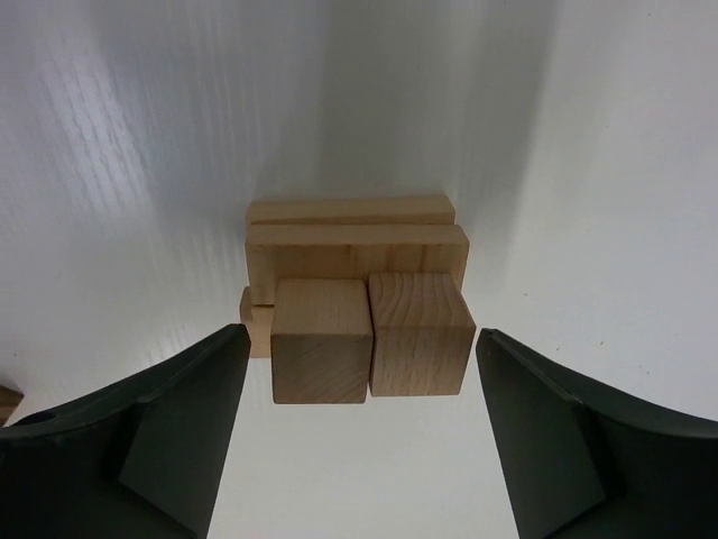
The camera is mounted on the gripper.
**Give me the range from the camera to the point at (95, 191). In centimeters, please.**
around 15.6 cm

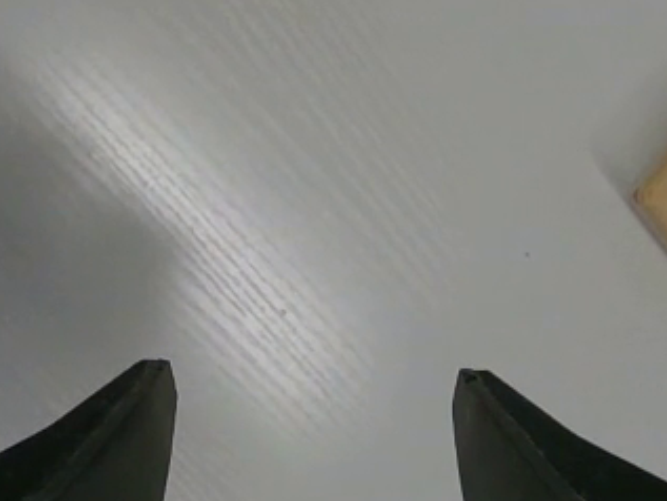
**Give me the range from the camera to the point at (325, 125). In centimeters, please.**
around 29.4 cm

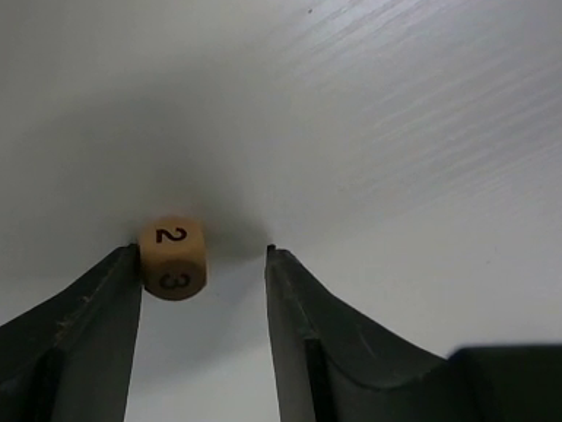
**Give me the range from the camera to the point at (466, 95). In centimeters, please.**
around 14.2 cm

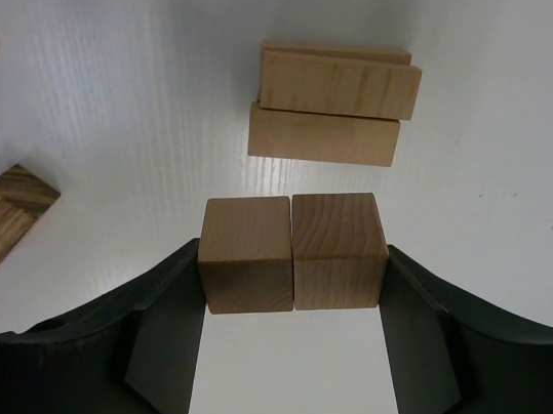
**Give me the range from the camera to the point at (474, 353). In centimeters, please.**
around 6.7 cm

